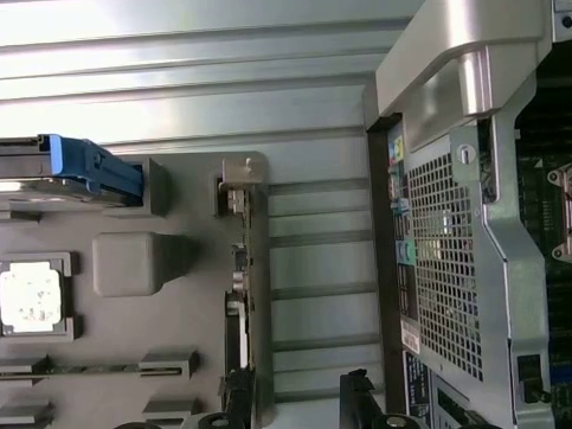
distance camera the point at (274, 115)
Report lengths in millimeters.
360
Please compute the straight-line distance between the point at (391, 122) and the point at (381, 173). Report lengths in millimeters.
38
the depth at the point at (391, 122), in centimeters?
32.1
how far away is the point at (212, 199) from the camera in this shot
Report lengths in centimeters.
31.1
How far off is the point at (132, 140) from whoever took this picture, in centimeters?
35.6
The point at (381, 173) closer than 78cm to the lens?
yes
